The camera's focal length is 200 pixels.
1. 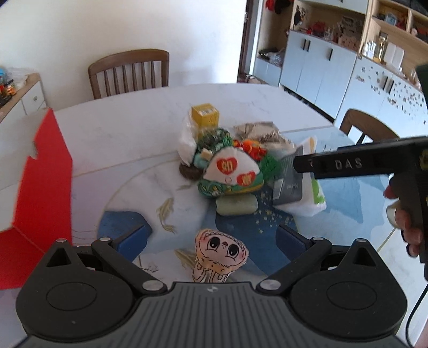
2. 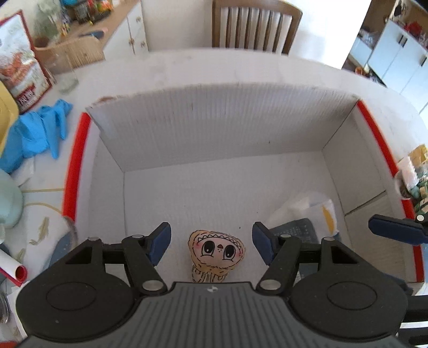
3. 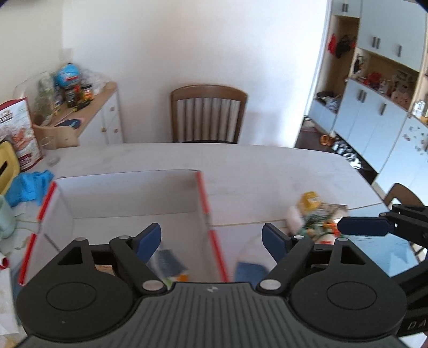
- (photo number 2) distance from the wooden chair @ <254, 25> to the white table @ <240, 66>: 72 cm
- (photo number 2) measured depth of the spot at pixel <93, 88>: 31 cm
